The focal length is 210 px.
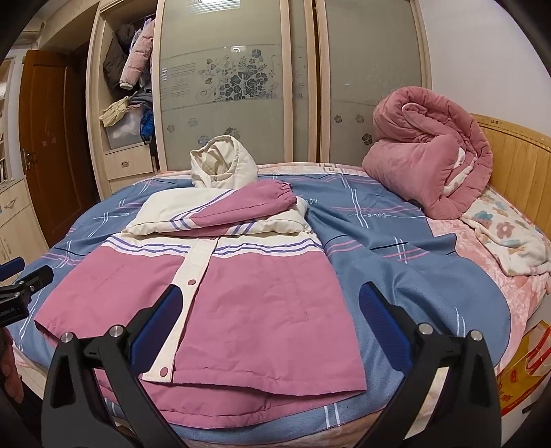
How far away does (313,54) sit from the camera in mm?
928

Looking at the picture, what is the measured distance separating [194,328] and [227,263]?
0.153 m

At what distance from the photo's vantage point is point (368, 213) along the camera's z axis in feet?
1.981

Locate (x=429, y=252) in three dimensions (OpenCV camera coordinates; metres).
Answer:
(0.355, 0.063, 0.379)

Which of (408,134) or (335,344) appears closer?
(335,344)

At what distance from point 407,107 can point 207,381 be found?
101.3 cm

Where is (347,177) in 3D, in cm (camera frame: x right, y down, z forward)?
(34.5, -22.0, 92.2)

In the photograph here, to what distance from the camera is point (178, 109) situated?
3.330 ft

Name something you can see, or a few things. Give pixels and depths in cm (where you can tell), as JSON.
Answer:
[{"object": "wooden headboard", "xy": [517, 162]}, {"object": "floral blanket", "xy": [506, 238]}, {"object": "rolled pink quilt", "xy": [427, 162], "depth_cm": 59.9}]

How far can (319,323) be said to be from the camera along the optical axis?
256 mm

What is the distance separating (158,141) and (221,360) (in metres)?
1.270

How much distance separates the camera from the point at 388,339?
0.073m

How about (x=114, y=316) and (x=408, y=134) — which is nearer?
(x=114, y=316)

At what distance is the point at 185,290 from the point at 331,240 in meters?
0.307

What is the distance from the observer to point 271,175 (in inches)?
36.78

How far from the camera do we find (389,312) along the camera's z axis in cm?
7.8

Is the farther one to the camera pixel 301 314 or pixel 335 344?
pixel 301 314

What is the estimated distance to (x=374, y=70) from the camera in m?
0.945
